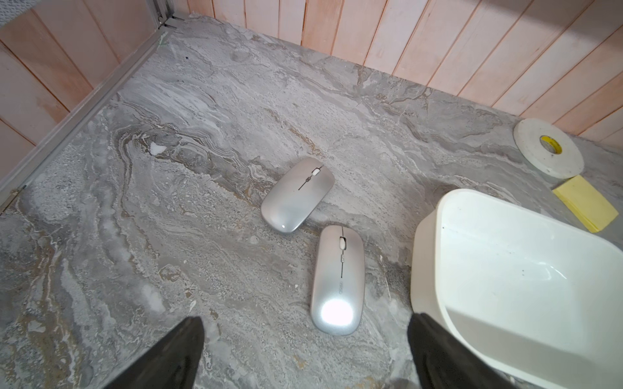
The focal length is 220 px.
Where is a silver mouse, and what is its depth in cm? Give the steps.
Location: (336, 310)
Opposite edges: (314, 277), (364, 283)
Size in pixels = √((364 − 314)² + (283 − 277)²) = 50 px
Physical size ≈ 5.4 cm
Depth = focal length × physical size / size in pixels = 220 × 5.4 / 50 = 23.8 cm
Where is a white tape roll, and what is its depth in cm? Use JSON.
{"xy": [548, 147], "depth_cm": 39.6}
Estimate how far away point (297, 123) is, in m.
0.345
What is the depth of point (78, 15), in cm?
32.8
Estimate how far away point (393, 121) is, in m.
0.376
